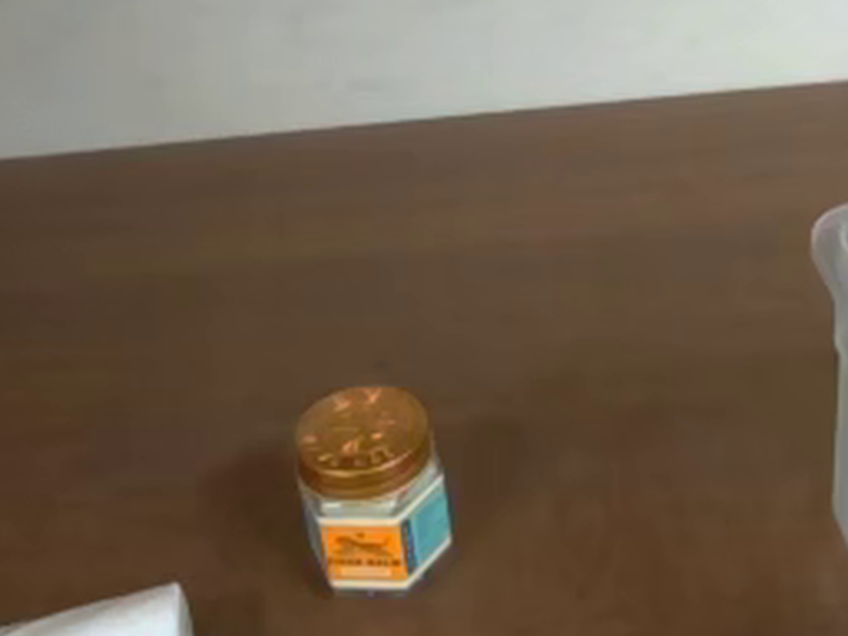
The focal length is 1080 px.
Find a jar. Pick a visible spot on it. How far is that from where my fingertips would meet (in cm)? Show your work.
Where the fingertips would meet: at (507, 625), depth: about 9.5 cm
Jar: at (362, 438), depth: about 29.8 cm
Forward = object depth - fingertip depth = 29.8 - 9.5 = 20.3 cm
Right of the fingertips: about -4.2 cm
Down from the fingertips: about 2.0 cm
Total distance = sqrt(forward^2 + right^2 + down^2) = sqrt(20.3^2 + (-4.2)^2 + 2.0^2) = 20.8 cm
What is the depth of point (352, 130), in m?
0.615
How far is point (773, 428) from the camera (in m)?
0.368
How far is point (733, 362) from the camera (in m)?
0.403
